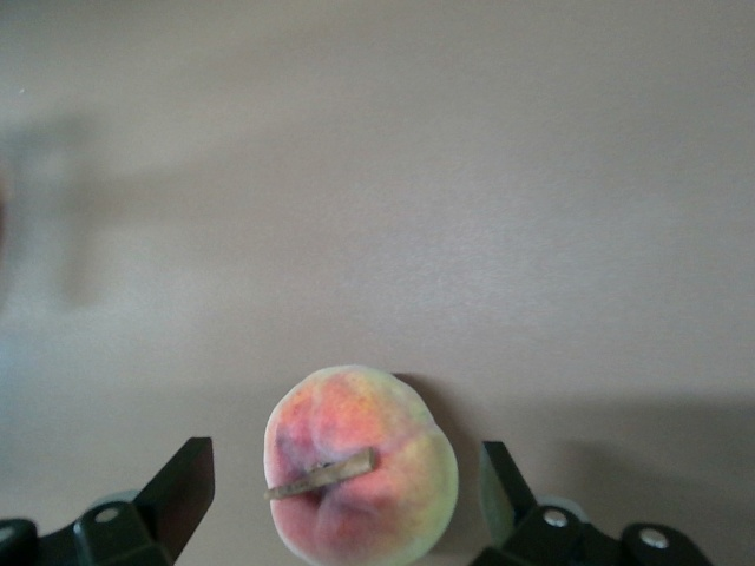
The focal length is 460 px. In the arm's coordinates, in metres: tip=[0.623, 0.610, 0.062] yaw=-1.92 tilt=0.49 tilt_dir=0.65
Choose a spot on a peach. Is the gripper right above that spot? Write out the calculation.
Peach: pixel (381, 518)
Spot straight below the gripper: (358, 447)
Error right in the picture: about 0.007 m
Error up in the picture: about -0.026 m
Picture right, in the arm's axes = (cos(yaw), sin(yaw)) = (cos(-1.92), sin(-1.92)) = (-0.342, -0.940)
Picture up, in the arm's axes = (-sin(yaw), cos(yaw)) = (0.940, -0.342)
Move = error right * picture right + error up * picture up = 0.007 * (-0.342, -0.940) + (-0.026) * (0.940, -0.342) = (-0.027, 0.002) m
Target = tip + move = (0.623, 0.610) + (-0.027, 0.002) = (0.596, 0.612) m
Length of the move = sqrt((-0.027)^2 + 0.002^2) = 0.027 m
Lined up (within 0.02 m)? 0.027 >= 0.02, so no
